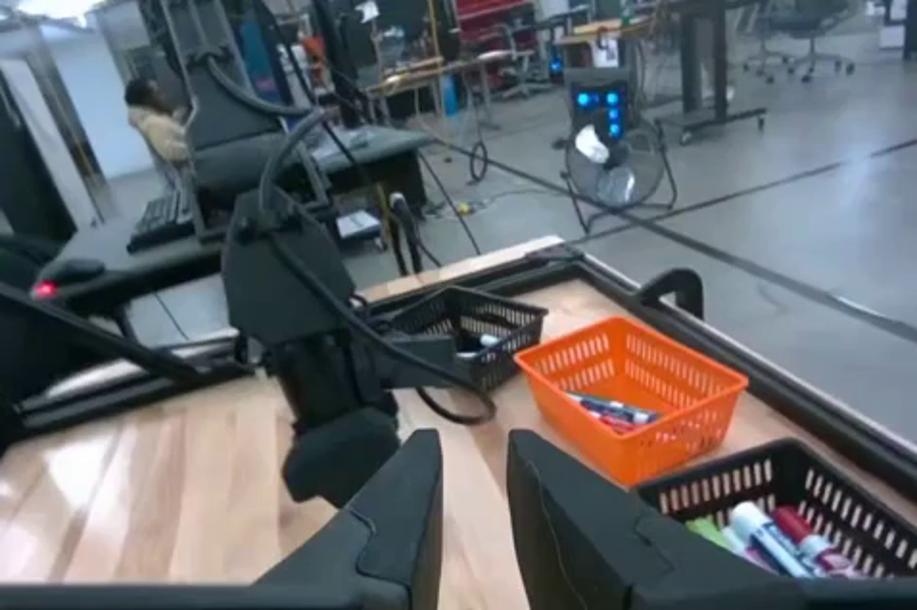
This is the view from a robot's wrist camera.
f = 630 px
[request] In this picture, the black basket near [775, 474] is left of the gripper or right?
[reply] Right.
[request] gripper pushed 10 centimetres where it points... still short of the black basket near [775, 474]?
[reply] Yes.
[request] Relative to the claw's center line in the wrist camera, how far up or down is the black basket near [775, 474]? No need to be exact.
[reply] Down by 15 centimetres.
